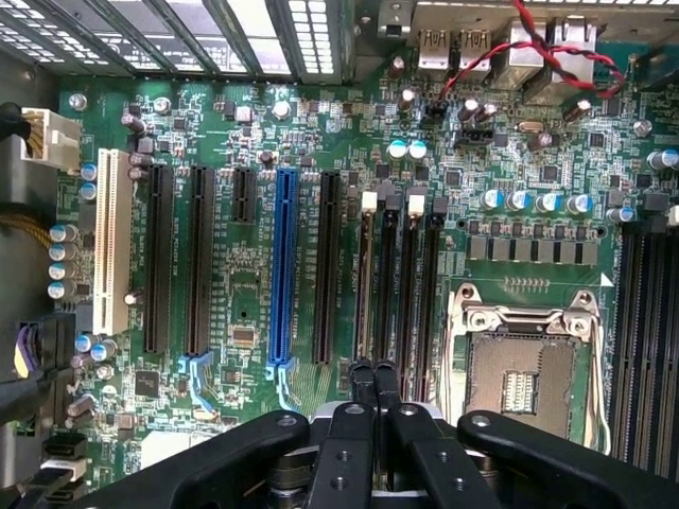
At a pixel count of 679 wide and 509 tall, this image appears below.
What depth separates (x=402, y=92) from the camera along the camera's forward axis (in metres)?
0.19

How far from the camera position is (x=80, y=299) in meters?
0.20

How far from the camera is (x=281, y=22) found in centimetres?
14.3

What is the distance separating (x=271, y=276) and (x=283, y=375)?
0.05m

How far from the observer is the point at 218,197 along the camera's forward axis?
0.663ft

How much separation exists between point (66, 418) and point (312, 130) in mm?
185

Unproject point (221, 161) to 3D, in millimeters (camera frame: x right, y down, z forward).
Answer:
(-57, -47, 201)

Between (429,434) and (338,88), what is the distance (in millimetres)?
160

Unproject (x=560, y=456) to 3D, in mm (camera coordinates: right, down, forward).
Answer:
(46, 41, 86)

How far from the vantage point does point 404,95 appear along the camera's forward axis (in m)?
0.19

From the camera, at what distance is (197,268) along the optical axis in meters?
0.20

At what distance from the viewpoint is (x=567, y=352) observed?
198 mm

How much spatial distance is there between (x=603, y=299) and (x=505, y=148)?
0.09m

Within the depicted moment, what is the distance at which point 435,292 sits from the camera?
0.642ft

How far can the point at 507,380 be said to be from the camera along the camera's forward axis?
0.20 metres

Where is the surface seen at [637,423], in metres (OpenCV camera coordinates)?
(0.143, 0.079, 0.197)

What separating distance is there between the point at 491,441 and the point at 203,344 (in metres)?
0.14

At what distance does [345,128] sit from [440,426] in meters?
0.14
